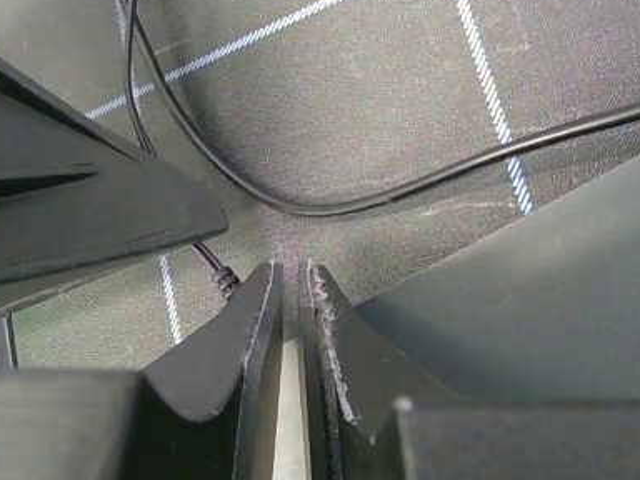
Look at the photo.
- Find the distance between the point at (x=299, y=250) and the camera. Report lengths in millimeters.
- 182 millimeters
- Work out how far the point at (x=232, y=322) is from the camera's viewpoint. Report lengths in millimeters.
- 104 millimeters
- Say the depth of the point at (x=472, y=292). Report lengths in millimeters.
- 135 millimeters
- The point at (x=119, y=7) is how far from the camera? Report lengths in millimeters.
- 216 millimeters
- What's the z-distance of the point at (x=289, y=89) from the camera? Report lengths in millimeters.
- 186 millimeters
